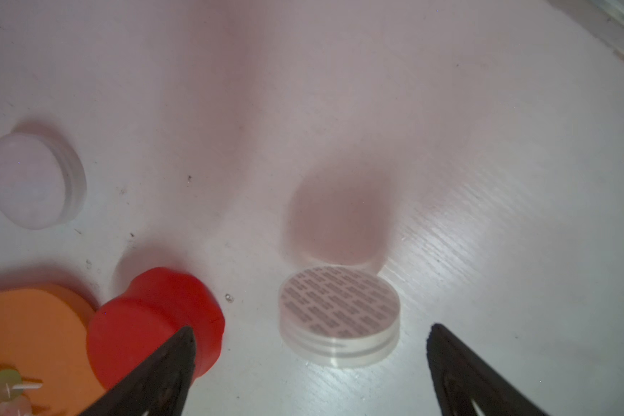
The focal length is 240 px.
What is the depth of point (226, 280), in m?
0.151
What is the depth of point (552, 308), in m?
0.125
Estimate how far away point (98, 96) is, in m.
0.145
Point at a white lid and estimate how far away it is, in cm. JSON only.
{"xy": [37, 182], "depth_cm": 14.6}
